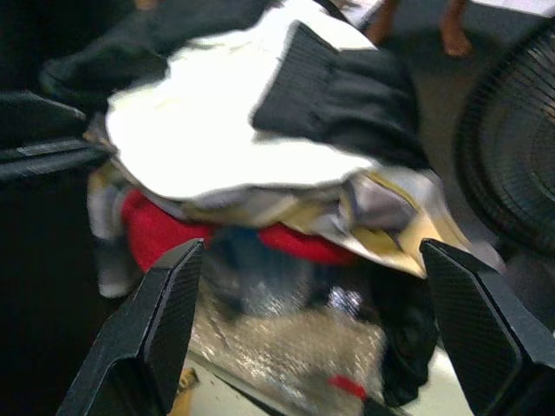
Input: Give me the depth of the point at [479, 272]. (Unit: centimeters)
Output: 8.4 cm
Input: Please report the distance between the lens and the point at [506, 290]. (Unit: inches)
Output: 3.1 in
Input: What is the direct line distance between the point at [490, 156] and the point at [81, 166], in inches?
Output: 18.4 in
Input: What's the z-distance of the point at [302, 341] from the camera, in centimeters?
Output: 53.4 cm
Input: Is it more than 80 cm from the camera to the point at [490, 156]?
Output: No
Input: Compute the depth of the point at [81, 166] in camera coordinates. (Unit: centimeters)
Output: 24.9 cm
